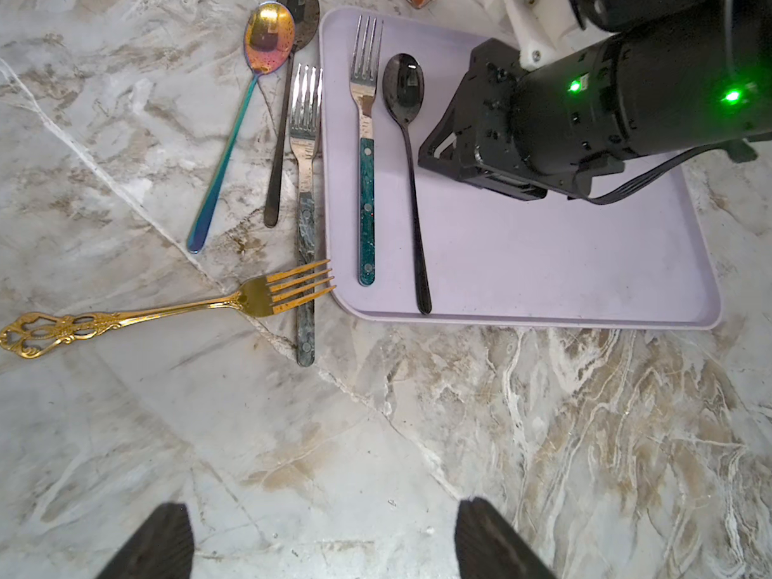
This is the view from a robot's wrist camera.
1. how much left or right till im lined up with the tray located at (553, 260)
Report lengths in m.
0.194 meters to the right
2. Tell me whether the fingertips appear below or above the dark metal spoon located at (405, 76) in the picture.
Below
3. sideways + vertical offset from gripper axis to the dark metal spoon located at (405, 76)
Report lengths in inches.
2.5 inches to the right and 2.7 inches up
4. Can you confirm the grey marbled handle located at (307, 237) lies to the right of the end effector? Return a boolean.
False
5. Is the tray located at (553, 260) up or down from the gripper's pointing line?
Down
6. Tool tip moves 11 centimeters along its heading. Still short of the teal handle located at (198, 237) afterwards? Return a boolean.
True
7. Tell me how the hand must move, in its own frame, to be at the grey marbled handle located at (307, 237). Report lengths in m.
0.015 meters to the left, 0.026 meters down and 0.226 meters forward
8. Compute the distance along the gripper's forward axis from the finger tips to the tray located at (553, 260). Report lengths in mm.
273 millimeters
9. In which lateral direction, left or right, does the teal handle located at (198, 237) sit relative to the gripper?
Left
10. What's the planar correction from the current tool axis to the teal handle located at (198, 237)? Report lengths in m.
0.090 meters to the left and 0.021 meters down
